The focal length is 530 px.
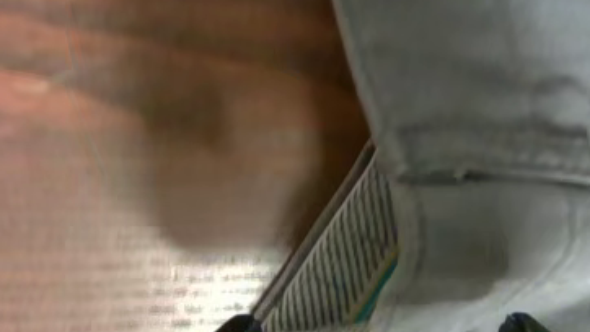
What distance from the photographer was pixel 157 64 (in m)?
0.132

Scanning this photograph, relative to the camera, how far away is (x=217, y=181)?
0.138 metres

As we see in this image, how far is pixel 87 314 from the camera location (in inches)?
5.69

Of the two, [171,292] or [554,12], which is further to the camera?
[171,292]

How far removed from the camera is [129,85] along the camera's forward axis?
133 millimetres

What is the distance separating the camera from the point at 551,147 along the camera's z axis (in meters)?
0.127

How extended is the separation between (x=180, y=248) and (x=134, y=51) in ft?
0.163

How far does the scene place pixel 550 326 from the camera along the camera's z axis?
14.4cm

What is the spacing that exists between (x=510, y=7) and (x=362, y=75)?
1.61 inches

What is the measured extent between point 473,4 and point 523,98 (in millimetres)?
27

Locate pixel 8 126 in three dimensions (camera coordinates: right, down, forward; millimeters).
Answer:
(-65, -9, 134)

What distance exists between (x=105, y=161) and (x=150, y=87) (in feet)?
0.070

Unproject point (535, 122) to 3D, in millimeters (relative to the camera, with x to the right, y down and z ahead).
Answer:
(61, -11, 127)

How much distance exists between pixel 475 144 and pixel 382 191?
0.085ft

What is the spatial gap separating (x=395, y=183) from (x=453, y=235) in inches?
0.76

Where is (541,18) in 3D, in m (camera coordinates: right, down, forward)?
(0.062, -0.037, 0.124)

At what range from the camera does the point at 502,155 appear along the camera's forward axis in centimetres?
12.6

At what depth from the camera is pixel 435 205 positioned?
12.5 centimetres

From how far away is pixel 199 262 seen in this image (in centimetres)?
14.2
